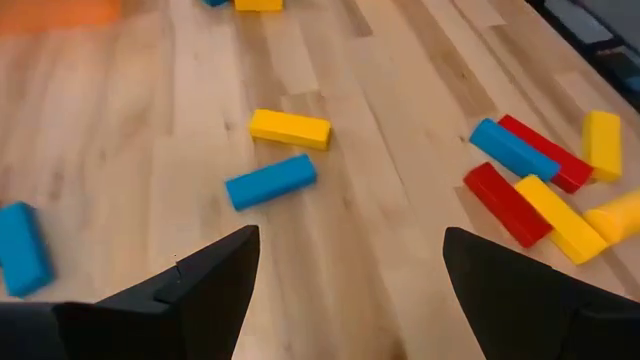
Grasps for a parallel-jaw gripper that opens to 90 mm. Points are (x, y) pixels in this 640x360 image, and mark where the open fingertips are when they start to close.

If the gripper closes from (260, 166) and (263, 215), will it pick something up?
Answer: Yes

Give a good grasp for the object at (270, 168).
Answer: [[264, 164], [283, 207]]

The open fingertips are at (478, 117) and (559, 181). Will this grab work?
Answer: Yes

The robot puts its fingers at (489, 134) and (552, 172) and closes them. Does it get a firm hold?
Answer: No

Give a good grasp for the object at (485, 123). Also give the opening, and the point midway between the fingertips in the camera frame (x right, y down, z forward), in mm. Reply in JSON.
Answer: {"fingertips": [[503, 160], [525, 138]], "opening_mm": 36, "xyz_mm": [173, -31, 290]}

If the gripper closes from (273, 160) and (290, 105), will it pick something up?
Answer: Yes

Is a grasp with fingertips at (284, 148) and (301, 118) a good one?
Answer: Yes

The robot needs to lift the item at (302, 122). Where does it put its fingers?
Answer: [[247, 122], [338, 137]]

